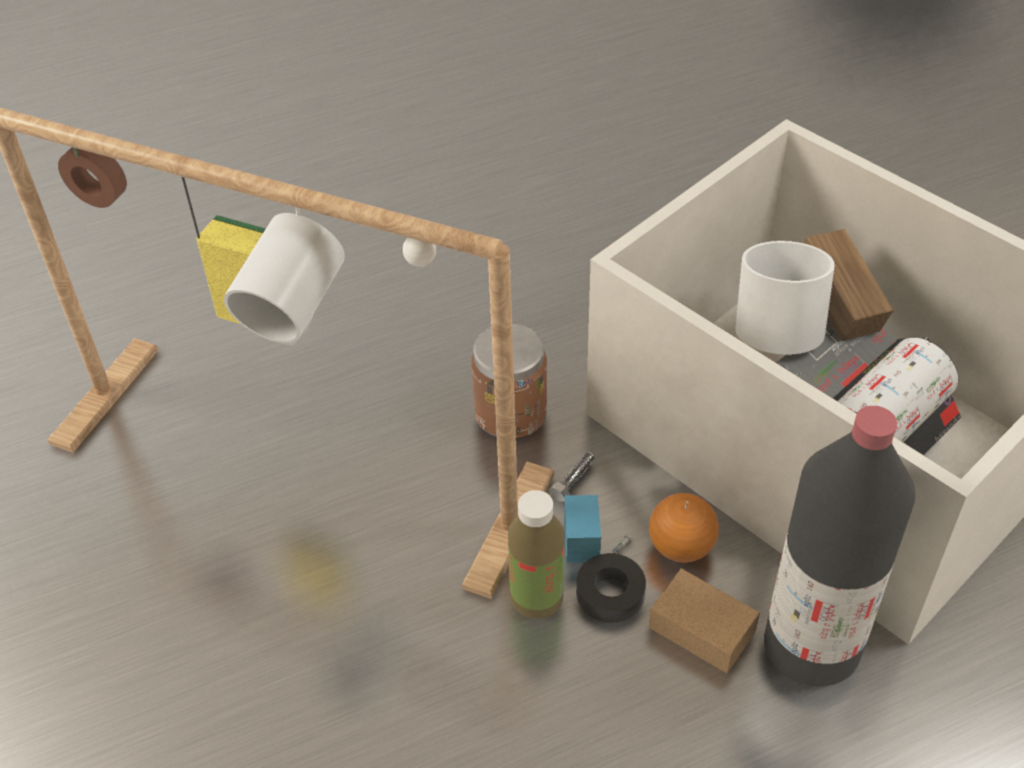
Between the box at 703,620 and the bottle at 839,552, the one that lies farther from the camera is the box.
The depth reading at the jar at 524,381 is 128 cm.
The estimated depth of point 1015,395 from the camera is 130 cm.
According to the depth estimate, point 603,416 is 134 cm from the camera.
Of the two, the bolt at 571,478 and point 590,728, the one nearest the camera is point 590,728.
